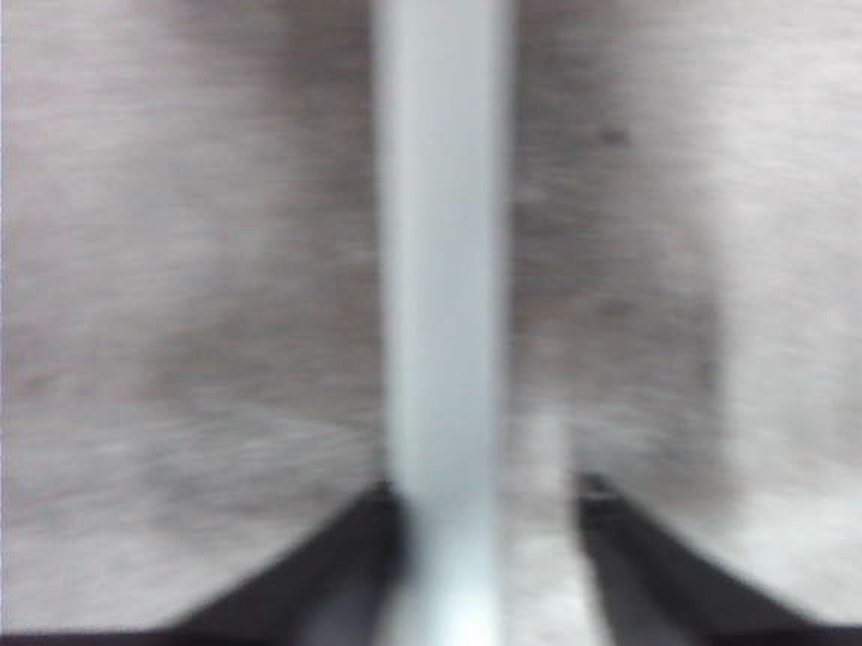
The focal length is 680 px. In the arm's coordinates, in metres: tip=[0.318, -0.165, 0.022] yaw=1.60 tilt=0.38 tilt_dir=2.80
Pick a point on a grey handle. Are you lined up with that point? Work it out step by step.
Grey handle: pixel (441, 299)
Spot straight below the gripper: (496, 524)
Gap right in the image: about -0.010 m
Gap up in the image: about 0.040 m
Image right, in the arm's axes = (cos(yaw), sin(yaw)) = (cos(1.60), sin(1.60)) = (-0.029, 1.000)
Image up, in the arm's axes = (-sin(yaw), cos(yaw)) = (-1.000, -0.029)
Move = gap right * image right + gap up * image up = -0.010 * (-0.029, 1.000) + 0.040 * (-1.000, -0.029) = (-0.040, -0.011) m
New position = tip + move = (0.318, -0.165) + (-0.040, -0.011) = (0.278, -0.176) m
Distance to move = sqrt((-0.040)^2 + (-0.011)^2) = 0.041 m
Lined up (within 0.02 m)? 0.041 >= 0.02, so no
